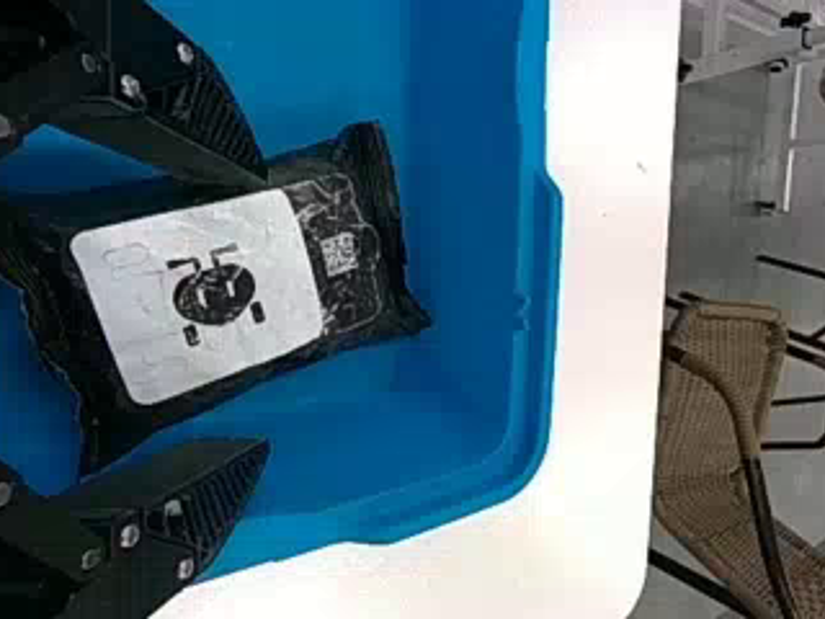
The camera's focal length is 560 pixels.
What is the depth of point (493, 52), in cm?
21.1
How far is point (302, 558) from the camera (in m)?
0.26
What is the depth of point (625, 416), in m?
0.38
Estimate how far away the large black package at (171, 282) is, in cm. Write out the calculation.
Physical span ≈ 12.7 cm
Endpoints: (33, 339), (397, 192)
Span in the image = √((397 - 33)² + (339 - 192)²) = 393 px
Depth = focal length × physical span / span in the image = 560 × 12.7 / 393 = 18.1 cm
